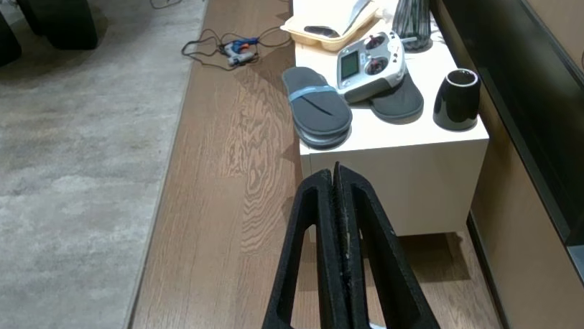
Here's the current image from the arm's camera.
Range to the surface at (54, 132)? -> About 1.73 m.
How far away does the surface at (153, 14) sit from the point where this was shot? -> About 2.34 m.
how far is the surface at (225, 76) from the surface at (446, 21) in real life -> About 0.94 m.
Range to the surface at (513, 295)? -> About 0.96 m.
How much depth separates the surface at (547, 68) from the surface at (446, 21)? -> About 0.42 m.
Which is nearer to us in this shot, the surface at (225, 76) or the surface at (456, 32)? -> The surface at (456, 32).
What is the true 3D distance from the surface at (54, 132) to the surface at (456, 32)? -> About 1.42 m.
